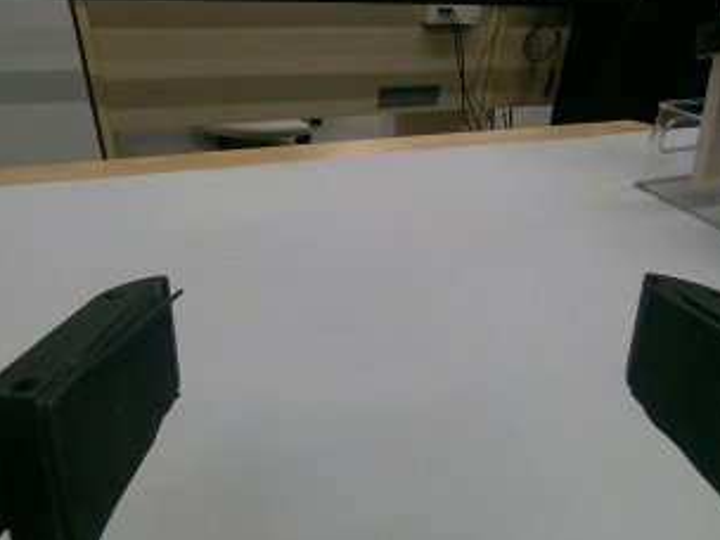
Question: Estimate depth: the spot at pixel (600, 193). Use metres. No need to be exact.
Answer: 0.45

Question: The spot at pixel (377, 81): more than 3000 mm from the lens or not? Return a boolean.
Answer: False

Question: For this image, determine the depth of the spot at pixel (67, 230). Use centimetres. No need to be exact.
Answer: 34

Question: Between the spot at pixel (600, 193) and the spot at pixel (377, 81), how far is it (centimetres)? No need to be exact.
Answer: 122

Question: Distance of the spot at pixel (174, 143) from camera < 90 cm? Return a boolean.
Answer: False

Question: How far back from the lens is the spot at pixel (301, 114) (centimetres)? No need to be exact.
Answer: 153

